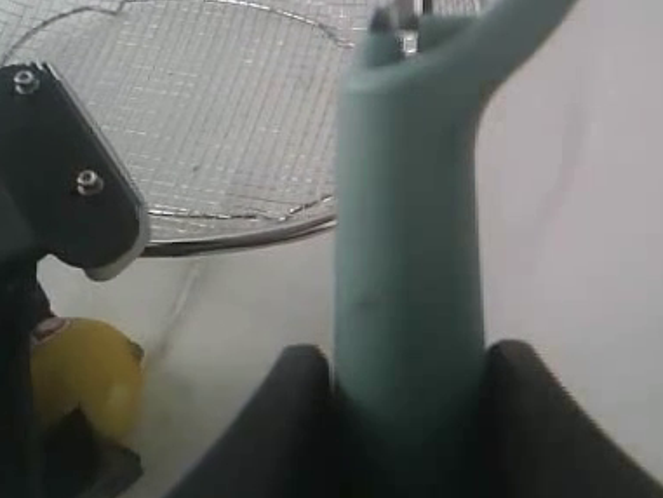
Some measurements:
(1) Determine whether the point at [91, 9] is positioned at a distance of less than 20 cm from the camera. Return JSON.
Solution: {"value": false}
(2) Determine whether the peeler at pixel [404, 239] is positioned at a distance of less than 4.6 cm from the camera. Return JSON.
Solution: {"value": false}
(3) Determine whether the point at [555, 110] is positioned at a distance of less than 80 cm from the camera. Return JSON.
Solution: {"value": true}
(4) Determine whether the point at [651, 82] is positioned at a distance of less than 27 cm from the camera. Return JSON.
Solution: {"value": false}
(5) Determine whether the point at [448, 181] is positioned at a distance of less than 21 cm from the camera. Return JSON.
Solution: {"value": true}
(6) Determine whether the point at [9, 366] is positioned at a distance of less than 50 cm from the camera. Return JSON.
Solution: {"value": true}
